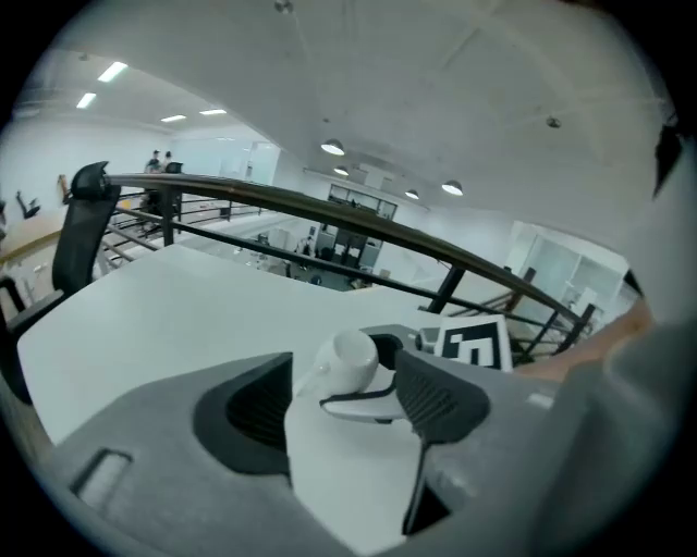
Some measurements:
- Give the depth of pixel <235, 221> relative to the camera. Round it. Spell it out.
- Three hundred twenty-nine centimetres
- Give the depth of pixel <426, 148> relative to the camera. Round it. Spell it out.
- Three hundred sixty-seven centimetres
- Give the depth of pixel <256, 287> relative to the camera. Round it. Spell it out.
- Forty-three centimetres
